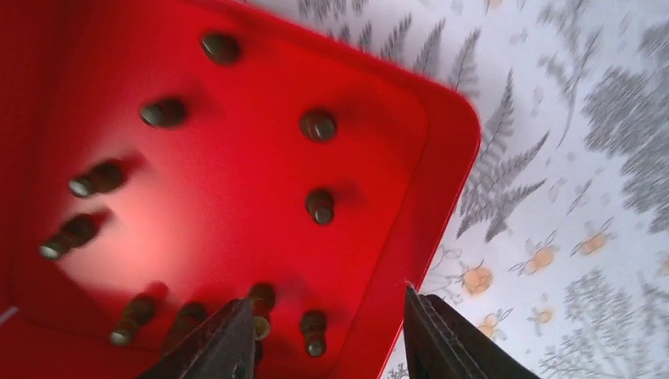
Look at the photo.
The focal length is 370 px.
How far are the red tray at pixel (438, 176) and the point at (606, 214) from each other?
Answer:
I'd say 13.6 cm.
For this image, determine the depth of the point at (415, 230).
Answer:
Its depth is about 17.4 cm.
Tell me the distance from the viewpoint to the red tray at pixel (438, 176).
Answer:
Maybe 16.6 cm.
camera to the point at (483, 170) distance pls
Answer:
20.8 cm.
